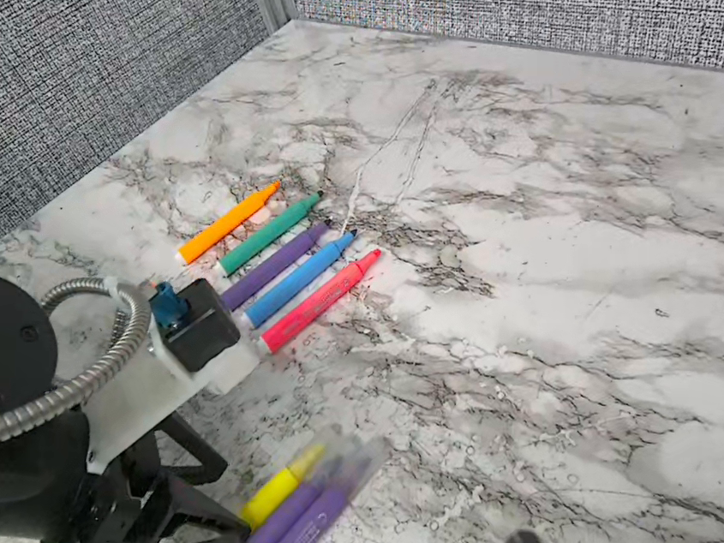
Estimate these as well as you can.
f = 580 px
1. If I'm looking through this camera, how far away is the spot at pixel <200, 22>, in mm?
854
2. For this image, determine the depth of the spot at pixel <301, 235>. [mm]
511
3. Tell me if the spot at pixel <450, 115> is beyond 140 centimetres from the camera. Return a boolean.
false
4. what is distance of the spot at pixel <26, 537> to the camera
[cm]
27.7
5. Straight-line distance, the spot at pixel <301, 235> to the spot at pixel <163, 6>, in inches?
19.3
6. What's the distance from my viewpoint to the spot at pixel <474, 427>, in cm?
36.2
